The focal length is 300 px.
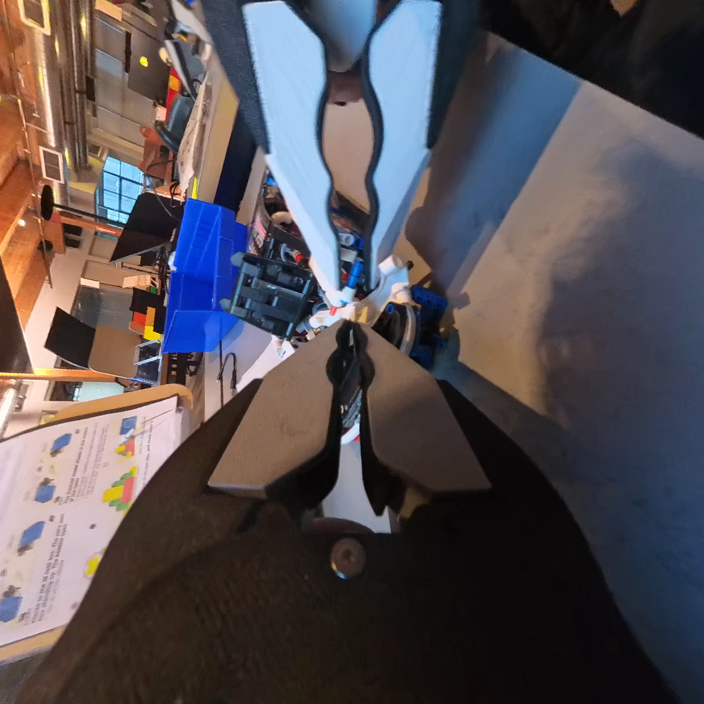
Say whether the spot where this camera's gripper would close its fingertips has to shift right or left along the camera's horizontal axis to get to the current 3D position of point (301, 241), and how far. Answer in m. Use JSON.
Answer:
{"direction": "left", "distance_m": 0.035}

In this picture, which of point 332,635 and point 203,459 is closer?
point 332,635

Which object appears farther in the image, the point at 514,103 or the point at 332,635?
the point at 514,103

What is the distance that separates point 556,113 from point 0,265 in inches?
240.86

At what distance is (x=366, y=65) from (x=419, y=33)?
0.020 metres

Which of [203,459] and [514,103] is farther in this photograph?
[514,103]

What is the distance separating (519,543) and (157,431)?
1.867 ft

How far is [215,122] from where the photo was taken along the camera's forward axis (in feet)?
1.668

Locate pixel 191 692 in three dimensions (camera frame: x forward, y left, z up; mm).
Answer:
(37, 20, -43)

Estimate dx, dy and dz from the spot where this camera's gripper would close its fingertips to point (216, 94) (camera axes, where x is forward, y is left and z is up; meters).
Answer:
(0.359, 0.235, 0.431)

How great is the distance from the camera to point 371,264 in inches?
5.56

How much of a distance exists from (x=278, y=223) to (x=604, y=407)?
8.92 inches

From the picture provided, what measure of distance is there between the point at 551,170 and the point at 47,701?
0.196 metres

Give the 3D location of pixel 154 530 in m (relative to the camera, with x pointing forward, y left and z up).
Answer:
(0.057, 0.038, -0.034)

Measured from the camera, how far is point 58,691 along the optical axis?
40mm

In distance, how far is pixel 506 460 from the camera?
0.070 meters

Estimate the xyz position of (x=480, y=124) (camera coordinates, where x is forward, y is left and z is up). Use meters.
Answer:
(0.157, -0.068, 0.121)

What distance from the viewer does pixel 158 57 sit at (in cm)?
439.1

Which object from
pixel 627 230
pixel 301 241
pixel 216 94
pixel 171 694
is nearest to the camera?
pixel 171 694

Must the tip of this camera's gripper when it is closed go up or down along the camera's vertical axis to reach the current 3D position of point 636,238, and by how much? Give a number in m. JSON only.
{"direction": "up", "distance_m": 0.024}

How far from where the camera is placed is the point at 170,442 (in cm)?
47.7

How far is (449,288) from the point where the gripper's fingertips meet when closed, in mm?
59

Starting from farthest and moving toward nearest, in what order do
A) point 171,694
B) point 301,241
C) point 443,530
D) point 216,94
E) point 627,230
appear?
point 216,94, point 301,241, point 627,230, point 443,530, point 171,694

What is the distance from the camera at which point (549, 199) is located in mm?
125

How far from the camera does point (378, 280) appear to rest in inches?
5.98

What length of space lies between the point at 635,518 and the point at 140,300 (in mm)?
5076

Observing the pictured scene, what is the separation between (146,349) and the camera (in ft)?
6.336
